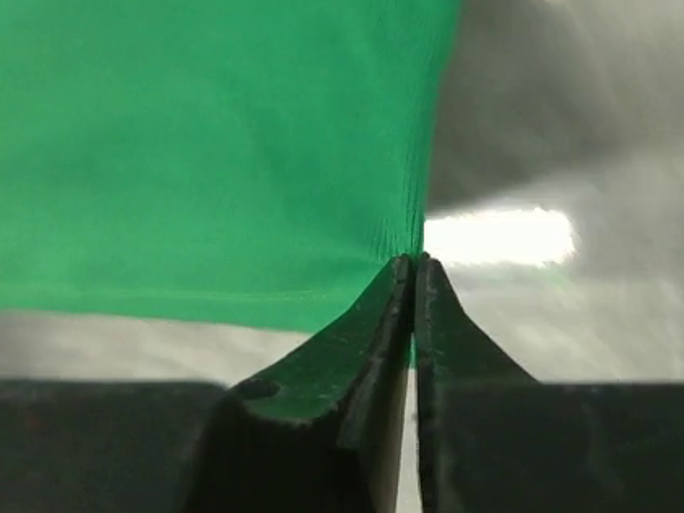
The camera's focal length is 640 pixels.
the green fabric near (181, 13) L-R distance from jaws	Left: 11 cm.
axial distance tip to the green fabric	16 cm.
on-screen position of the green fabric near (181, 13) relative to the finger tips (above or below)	Above.
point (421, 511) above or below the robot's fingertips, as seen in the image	Below.
